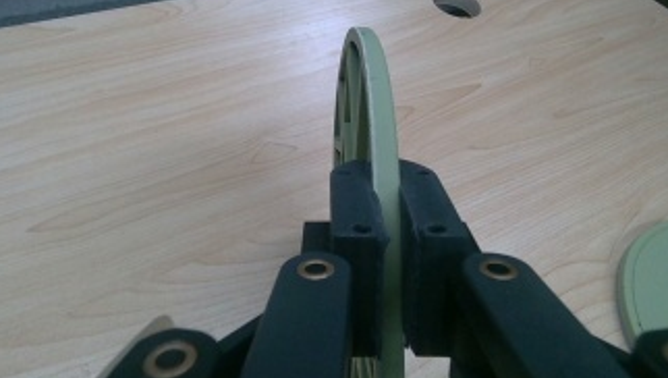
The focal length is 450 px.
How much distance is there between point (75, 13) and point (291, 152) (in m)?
1.24

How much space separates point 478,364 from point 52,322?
0.701 ft

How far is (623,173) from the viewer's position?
0.33 metres

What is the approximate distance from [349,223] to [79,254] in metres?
0.20

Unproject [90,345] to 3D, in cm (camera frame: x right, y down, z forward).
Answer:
(-11.3, 7.3, 21.0)

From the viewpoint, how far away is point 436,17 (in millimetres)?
415

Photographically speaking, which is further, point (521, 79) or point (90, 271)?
point (521, 79)

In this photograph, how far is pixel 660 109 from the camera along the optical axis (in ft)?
1.25

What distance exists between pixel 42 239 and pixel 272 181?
127mm

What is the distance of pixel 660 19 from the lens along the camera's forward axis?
1.560 feet

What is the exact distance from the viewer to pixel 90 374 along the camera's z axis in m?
0.20

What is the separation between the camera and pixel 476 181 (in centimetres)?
30.4

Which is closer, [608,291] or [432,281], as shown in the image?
[432,281]

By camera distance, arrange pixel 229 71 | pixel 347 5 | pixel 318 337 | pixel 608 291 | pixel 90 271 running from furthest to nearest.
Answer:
pixel 347 5 → pixel 229 71 → pixel 608 291 → pixel 90 271 → pixel 318 337

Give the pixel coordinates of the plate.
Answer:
[370,100]

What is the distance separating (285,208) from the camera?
269 millimetres

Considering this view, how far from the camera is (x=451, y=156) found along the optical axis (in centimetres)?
31.5

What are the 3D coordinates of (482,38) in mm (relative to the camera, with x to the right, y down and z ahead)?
(136, -138, 406)
